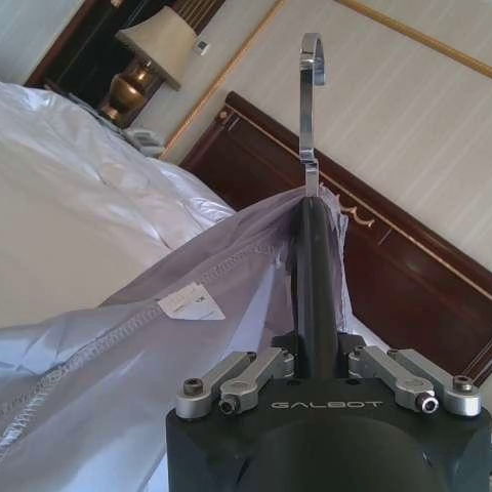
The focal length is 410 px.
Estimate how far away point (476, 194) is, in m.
1.85
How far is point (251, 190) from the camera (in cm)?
220.3
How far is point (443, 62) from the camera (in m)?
2.02
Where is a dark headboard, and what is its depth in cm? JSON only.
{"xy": [421, 294], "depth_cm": 179.3}
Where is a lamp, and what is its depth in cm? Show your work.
Pixel: (162, 41)
Edge pixels: (111, 84), (193, 31)
Apparent size = √((193 - 111)² + (84 - 31)²) = 98 px
True size ≈ 57.1 cm
Depth = focal length · true size / apparent size = 410 · 57.1 / 98 = 238.9 cm
